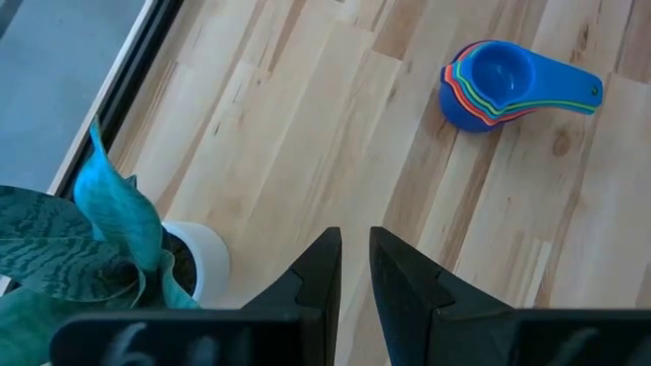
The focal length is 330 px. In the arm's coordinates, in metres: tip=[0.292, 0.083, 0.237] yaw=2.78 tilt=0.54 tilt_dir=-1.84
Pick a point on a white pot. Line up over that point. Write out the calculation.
White pot: pixel (204, 243)
Going straight down, the gripper lands at: (351, 246)
Error right in the image ≈ -0.141 m
Error up in the image ≈ 0.003 m
Image right, in the arm's axes = (cos(yaw), sin(yaw)) = (cos(2.78), sin(2.78)) = (-0.935, 0.354)
Image up, in the arm's axes = (-sin(yaw), cos(yaw)) = (-0.354, -0.935)
Move = error right × image right + error up × image up = -0.141 × (-0.935, 0.354) + 0.003 × (-0.354, -0.935) = (0.131, -0.053) m
New position = tip + move = (0.292, 0.083) + (0.131, -0.053) = (0.423, 0.030) m
Distance to move = √(0.131² + (-0.053)²) = 0.141 m
Lined up before moving (within 0.02 m)? 0.141 ≥ 0.02, so no
